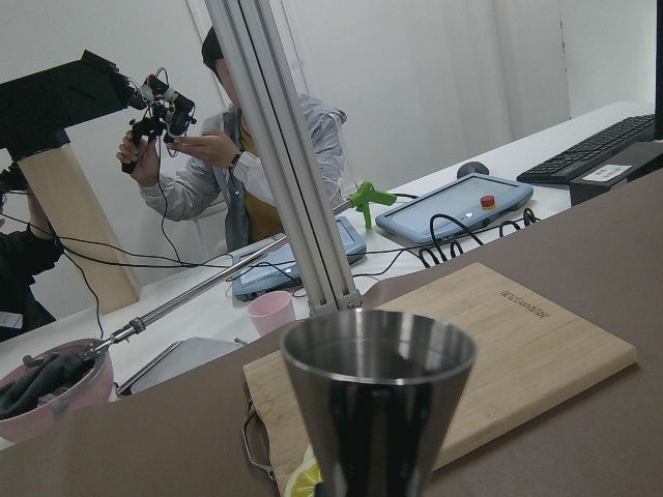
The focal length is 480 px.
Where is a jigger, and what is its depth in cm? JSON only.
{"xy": [380, 432], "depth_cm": 10.1}
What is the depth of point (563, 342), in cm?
45.2
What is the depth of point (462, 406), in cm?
41.5
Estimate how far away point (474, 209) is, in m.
1.01
